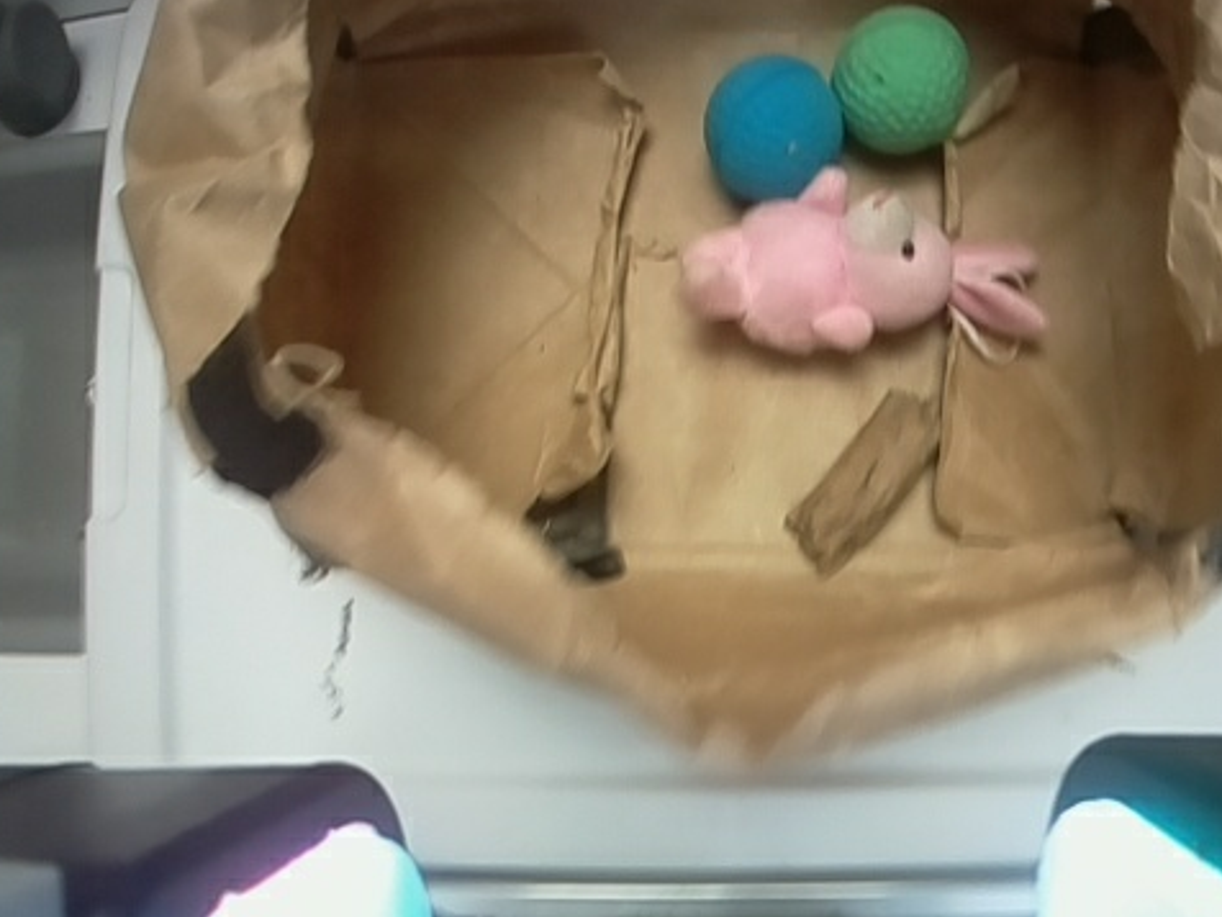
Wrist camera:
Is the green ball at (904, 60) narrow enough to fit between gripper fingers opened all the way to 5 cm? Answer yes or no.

yes

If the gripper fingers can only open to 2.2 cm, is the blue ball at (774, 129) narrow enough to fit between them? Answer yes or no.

no

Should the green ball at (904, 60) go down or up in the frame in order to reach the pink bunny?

down

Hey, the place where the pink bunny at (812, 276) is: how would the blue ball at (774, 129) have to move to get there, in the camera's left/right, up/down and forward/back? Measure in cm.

right by 1.1 cm / down by 3.9 cm / forward by 0.4 cm

